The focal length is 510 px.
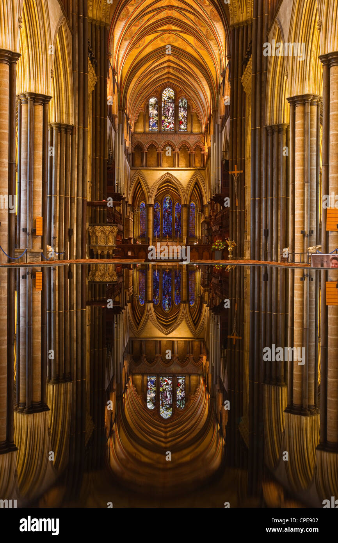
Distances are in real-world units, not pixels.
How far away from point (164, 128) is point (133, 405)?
4750 centimetres

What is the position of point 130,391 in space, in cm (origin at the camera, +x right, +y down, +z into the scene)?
(-19, 59, 253)

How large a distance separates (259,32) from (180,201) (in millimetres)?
29264

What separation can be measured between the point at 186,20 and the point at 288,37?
2362 cm

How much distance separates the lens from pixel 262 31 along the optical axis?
19922 mm

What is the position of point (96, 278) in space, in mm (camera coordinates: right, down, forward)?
(-1633, 153, 11516)

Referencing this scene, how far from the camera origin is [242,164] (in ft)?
81.7

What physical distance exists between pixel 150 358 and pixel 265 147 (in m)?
17.9

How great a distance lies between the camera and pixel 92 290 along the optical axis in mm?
8664

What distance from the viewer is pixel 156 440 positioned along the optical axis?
1.80 m

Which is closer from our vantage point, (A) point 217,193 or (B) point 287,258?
(B) point 287,258

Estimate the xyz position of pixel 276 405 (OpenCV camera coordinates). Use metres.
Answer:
(0.49, 0.62, 2.37)

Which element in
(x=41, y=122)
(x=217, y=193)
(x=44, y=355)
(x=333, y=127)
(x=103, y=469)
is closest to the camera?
(x=103, y=469)

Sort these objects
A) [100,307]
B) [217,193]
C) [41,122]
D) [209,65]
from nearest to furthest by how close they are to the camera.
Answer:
1. [100,307]
2. [41,122]
3. [217,193]
4. [209,65]

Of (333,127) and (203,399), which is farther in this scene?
(333,127)

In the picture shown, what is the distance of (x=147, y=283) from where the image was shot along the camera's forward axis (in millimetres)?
11734

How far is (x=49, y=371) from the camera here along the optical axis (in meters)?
2.97

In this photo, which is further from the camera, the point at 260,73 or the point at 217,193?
the point at 217,193

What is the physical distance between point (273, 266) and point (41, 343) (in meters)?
11.9

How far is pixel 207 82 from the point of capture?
134 feet

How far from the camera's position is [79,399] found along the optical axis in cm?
239

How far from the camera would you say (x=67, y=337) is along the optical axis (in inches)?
160

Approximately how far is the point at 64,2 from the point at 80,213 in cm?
763
